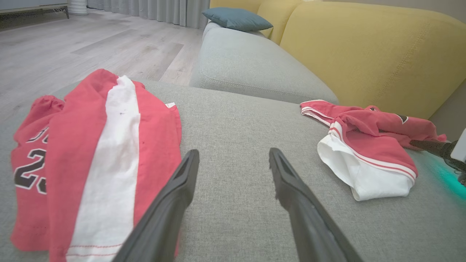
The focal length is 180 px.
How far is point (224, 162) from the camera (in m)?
0.22
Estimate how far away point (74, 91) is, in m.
0.20
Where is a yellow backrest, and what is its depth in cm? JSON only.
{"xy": [384, 52], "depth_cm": 55.7}
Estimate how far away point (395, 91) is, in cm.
55.8
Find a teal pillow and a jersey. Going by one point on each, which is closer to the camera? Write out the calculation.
Teal pillow: pixel (235, 18), depth ~ 141.4 cm
Jersey: pixel (112, 132), depth ~ 16.7 cm
Comparison: 16.7 < 141.4
Closer: jersey
